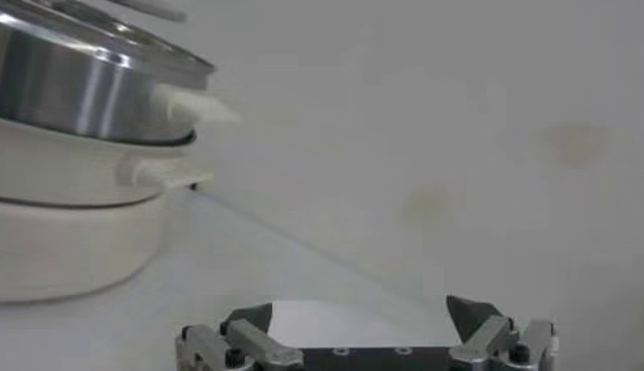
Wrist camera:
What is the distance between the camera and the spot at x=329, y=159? 68.4 cm
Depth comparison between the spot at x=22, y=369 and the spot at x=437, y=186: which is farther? The spot at x=437, y=186
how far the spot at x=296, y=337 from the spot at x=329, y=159 32.6 cm
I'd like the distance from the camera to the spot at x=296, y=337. 42.3 cm
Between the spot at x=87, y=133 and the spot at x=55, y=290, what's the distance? 13.6 cm
